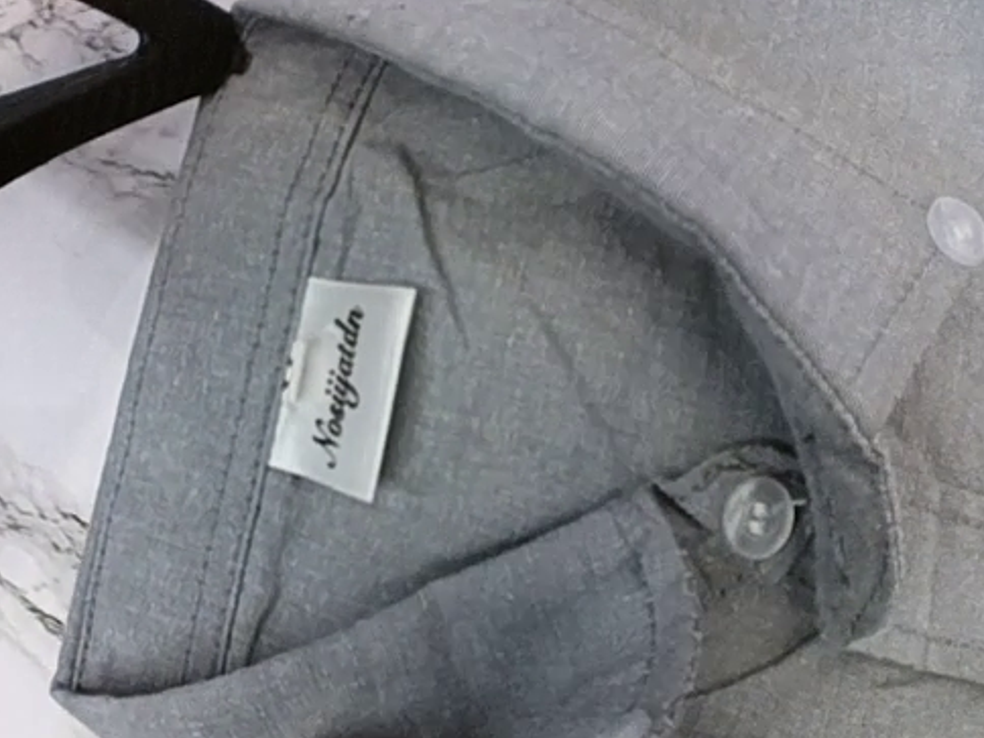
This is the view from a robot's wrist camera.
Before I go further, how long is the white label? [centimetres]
roughly 3.1 cm
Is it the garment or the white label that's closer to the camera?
the garment
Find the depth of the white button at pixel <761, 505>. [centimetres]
roughly 8.5 cm
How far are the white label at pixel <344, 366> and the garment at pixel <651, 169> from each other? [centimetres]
roughly 5.3 cm
